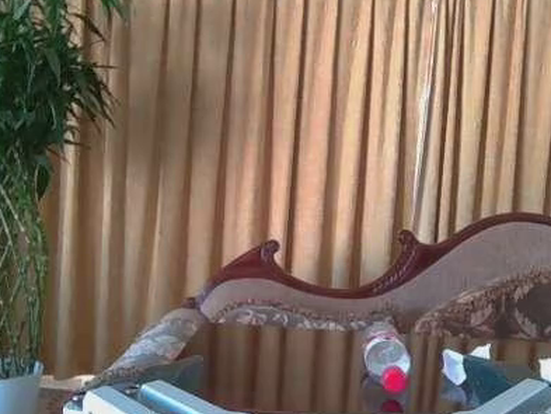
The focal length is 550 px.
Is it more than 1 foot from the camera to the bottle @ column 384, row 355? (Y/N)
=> Y
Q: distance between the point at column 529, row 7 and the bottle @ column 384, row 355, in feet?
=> 8.7
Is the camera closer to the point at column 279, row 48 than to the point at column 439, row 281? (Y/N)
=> N
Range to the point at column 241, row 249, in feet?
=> 9.2
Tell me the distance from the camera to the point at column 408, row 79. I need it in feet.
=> 9.2
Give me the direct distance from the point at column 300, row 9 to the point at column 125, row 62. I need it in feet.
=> 3.0
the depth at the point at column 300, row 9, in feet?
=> 9.3
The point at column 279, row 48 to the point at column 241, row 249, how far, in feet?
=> 3.4
